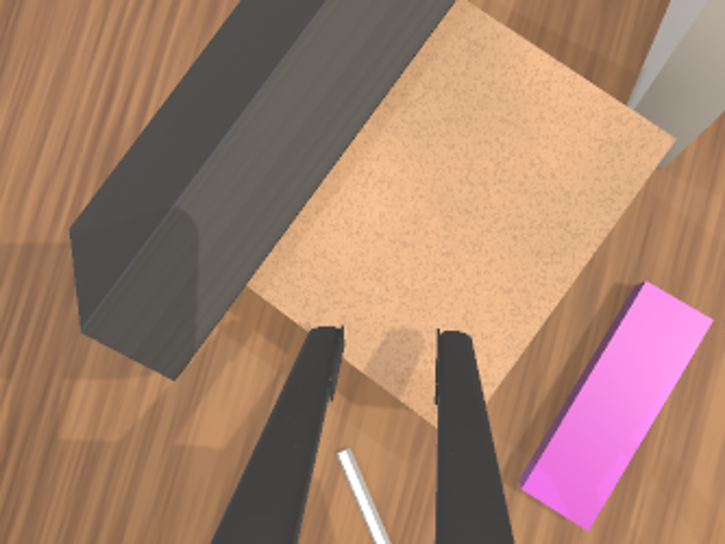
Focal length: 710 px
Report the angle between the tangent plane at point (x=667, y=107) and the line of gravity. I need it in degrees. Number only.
0
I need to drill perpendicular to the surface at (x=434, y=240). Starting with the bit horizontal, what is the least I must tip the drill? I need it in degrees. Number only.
90
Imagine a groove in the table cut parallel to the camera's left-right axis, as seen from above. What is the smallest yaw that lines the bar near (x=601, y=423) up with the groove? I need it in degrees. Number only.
58
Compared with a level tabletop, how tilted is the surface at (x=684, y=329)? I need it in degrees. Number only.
0
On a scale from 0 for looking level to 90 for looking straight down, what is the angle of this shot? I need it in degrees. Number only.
79
